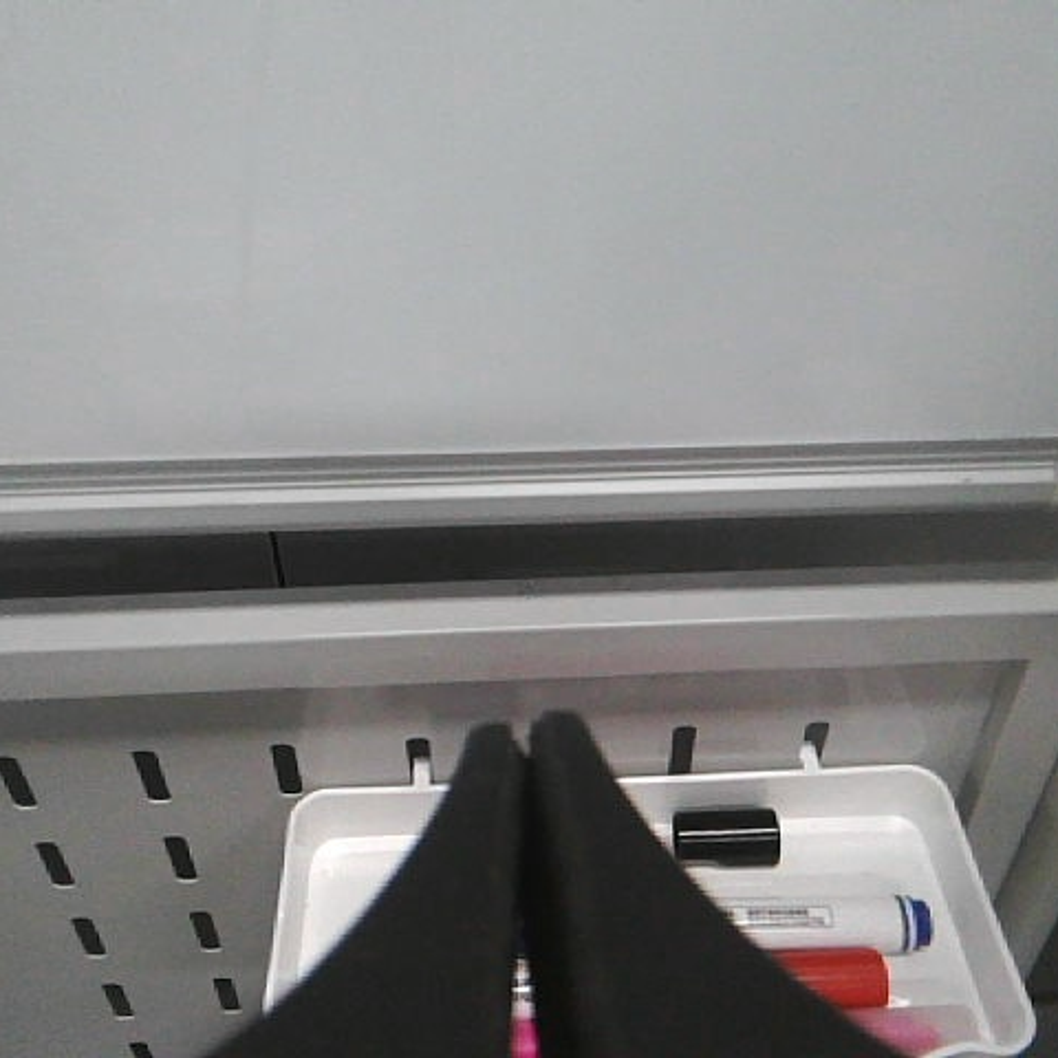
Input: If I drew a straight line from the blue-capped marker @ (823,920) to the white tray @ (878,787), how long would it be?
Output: 4.7 cm.
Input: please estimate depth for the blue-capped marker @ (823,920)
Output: 31.3 cm.
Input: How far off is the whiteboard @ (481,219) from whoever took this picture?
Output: 21.4 cm.
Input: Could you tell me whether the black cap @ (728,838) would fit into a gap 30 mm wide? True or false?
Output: True.
